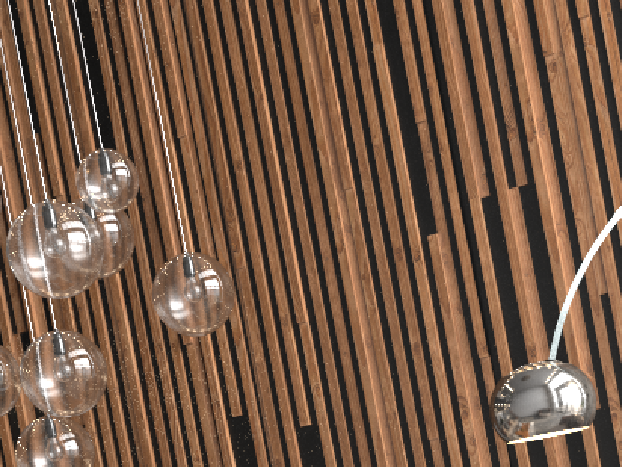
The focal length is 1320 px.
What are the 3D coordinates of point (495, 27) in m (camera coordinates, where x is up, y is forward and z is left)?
(0.83, 5.87, -0.77)

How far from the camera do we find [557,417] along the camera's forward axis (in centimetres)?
379

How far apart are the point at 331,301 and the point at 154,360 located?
0.96 metres

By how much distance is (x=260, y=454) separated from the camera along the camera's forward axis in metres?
6.07

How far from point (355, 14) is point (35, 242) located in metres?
3.15

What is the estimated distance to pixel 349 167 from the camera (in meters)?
6.07

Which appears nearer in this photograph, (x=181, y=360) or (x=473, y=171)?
(x=473, y=171)

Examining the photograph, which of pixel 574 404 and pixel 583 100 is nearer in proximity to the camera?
pixel 574 404

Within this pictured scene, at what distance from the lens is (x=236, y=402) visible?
6.16 metres

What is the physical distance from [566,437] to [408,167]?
1369 millimetres

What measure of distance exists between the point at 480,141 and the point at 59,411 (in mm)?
2752

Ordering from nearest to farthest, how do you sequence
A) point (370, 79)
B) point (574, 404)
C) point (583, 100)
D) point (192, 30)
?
1. point (574, 404)
2. point (583, 100)
3. point (370, 79)
4. point (192, 30)

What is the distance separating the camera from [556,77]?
573 centimetres

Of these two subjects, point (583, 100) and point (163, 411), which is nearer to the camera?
point (583, 100)

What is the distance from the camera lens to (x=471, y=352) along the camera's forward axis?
5.73 metres

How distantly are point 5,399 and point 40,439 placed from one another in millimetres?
232

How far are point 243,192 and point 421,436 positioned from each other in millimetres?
1398

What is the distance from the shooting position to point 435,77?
593 centimetres

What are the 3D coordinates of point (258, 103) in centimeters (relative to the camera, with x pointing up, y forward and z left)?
(56, 628, 23)

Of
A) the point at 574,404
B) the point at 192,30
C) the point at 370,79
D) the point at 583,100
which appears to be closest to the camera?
the point at 574,404

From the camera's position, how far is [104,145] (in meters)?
6.65

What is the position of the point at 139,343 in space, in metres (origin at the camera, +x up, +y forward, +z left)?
(-0.52, 6.42, 0.82)

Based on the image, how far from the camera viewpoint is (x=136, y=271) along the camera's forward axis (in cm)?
649
